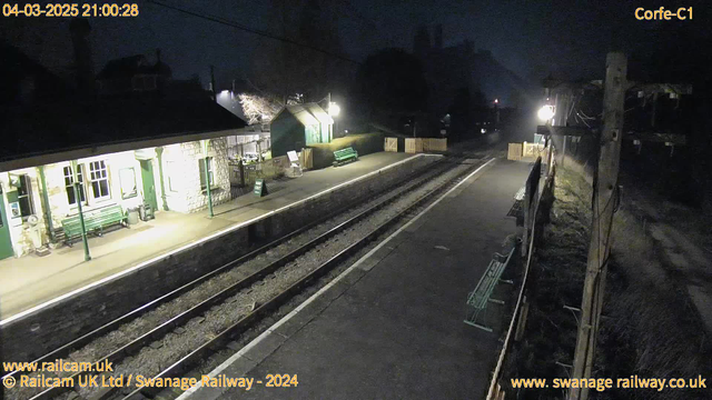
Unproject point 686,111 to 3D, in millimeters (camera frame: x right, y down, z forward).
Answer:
(10660, -2849, 13008)

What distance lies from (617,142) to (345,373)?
5145mm

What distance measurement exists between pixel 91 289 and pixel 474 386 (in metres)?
8.15

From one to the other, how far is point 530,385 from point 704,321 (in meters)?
3.33

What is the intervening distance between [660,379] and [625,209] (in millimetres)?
9191

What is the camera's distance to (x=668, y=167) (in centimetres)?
1385

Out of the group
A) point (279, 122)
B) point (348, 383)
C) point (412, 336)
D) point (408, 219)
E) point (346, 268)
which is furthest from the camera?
point (279, 122)

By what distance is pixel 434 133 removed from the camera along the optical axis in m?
48.4

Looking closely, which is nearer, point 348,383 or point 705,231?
point 348,383

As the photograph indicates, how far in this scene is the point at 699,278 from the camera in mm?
8891

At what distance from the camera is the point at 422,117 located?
145 ft

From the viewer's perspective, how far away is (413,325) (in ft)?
26.7

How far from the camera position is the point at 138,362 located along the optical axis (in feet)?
25.3

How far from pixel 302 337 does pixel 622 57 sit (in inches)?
260

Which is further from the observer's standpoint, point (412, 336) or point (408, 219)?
point (408, 219)

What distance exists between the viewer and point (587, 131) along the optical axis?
5031 mm

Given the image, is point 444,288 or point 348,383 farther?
point 444,288

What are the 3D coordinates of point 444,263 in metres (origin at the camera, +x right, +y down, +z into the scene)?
(2.44, 1.77, 11.16)

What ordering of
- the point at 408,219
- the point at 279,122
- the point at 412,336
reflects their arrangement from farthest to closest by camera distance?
the point at 279,122
the point at 408,219
the point at 412,336

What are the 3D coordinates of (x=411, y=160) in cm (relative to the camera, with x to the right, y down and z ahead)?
(386, -277, 2828)

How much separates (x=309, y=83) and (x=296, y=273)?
34789 millimetres

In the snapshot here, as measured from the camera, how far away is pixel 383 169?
24312 mm

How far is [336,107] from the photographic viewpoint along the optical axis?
2755 cm
